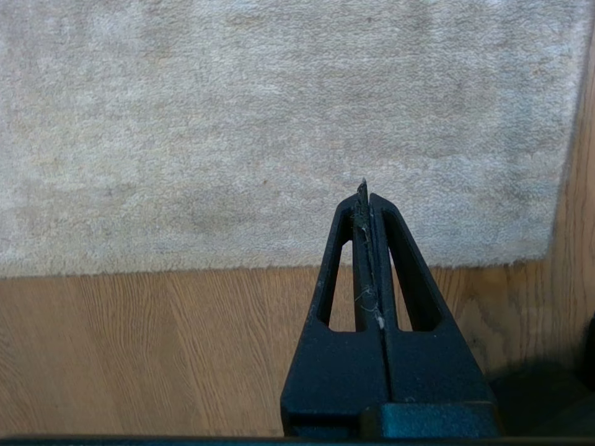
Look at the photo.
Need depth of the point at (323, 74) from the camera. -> Its depth is about 0.428m.
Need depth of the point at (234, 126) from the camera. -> Its depth is about 0.460m.
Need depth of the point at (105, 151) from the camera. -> Its depth is about 0.492m.
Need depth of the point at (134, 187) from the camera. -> Its depth is about 0.503m.
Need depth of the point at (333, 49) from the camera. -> Its depth is about 0.418m.
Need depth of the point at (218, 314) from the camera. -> Its depth is about 0.562m.
